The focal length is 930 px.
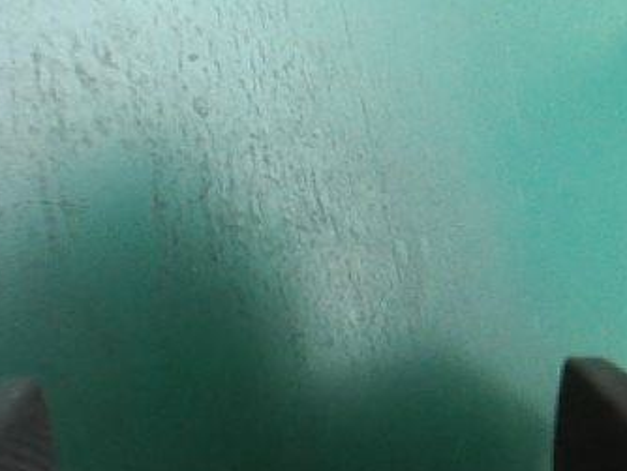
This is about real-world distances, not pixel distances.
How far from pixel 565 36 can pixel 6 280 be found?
1.587 feet

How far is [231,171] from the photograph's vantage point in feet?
1.355

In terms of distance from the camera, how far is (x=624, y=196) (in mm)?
677

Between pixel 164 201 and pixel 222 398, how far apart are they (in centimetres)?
8.4

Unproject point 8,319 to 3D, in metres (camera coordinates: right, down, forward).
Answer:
(-0.106, 0.029, 0.323)

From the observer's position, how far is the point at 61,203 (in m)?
0.348

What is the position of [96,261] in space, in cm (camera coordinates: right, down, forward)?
(-8.3, 1.0, 35.3)

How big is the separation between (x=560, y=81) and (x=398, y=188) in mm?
220

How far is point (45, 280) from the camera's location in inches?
13.23

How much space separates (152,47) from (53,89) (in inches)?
2.23

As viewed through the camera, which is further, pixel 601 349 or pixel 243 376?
pixel 601 349

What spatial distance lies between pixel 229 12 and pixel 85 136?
11.2cm

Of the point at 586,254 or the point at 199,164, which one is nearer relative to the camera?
the point at 199,164

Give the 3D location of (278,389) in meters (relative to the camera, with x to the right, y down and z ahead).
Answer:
(-0.015, 0.066, 0.402)

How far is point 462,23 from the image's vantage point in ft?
1.904

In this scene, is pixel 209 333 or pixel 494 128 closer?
pixel 209 333

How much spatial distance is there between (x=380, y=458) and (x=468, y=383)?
8.3cm

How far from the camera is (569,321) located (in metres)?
0.582

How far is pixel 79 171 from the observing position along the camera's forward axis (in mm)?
357

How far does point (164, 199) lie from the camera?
383 mm

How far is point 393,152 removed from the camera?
0.499 m
